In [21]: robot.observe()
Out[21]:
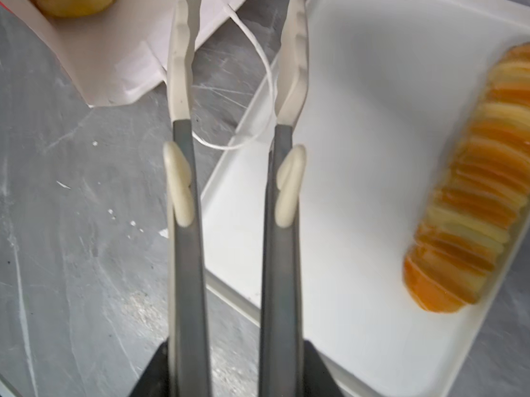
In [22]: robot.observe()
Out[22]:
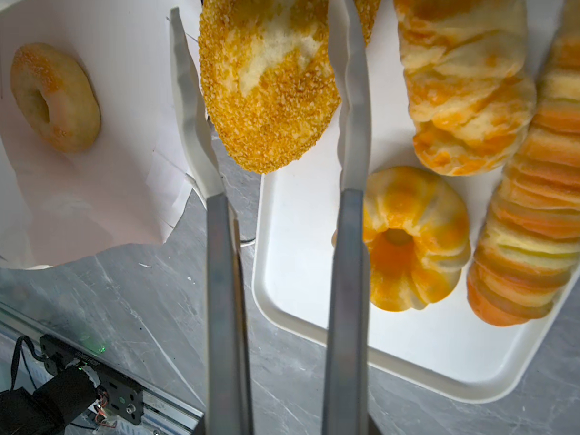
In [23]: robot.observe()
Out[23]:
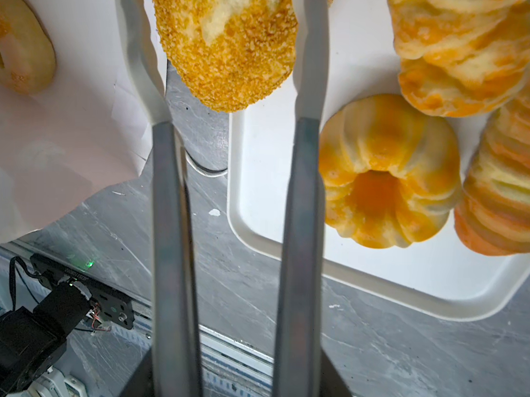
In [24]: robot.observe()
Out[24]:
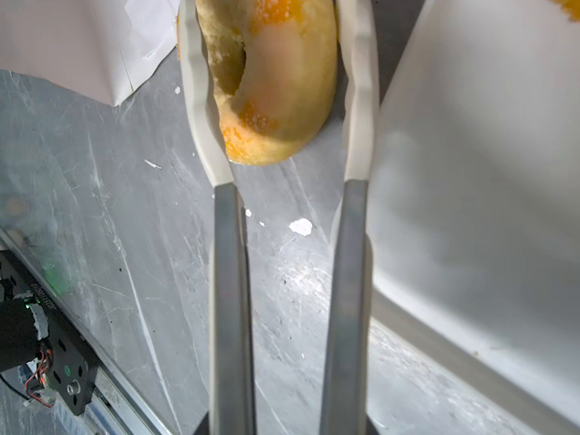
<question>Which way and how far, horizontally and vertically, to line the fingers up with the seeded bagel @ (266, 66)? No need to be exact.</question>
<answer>left by 1 centimeter and up by 9 centimeters</answer>
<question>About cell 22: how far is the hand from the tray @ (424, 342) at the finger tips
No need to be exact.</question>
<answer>about 21 centimeters</answer>
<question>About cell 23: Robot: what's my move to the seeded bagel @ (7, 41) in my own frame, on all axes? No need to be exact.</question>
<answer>left by 19 centimeters, up by 6 centimeters and forward by 23 centimeters</answer>
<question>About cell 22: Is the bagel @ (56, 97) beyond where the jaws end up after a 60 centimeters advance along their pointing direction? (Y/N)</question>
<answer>N</answer>
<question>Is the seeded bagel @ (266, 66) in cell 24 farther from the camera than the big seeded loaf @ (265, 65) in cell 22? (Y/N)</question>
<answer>N</answer>
